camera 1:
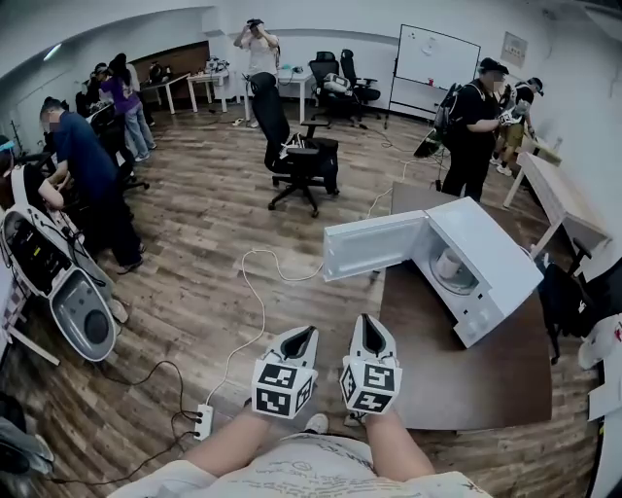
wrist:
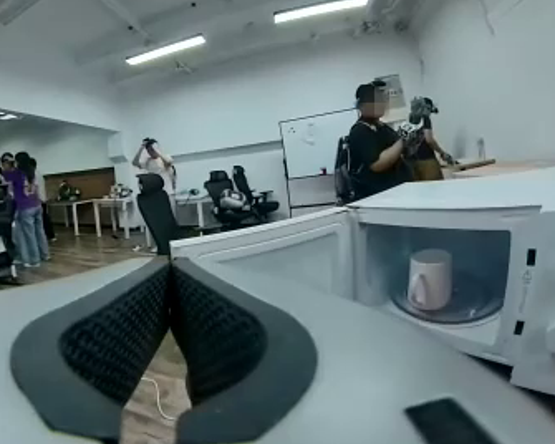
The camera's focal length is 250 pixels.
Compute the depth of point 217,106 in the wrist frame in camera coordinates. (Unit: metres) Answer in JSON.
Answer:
{"result_m": 4.0}
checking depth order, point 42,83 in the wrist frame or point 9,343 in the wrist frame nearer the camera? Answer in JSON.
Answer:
{"result": "point 9,343 in the wrist frame"}
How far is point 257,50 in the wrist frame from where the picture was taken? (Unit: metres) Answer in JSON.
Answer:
{"result_m": 3.7}
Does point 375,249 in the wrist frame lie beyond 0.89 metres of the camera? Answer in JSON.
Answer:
{"result": false}
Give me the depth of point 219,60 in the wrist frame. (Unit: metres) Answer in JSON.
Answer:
{"result_m": 3.7}
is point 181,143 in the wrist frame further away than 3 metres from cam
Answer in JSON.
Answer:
{"result": true}
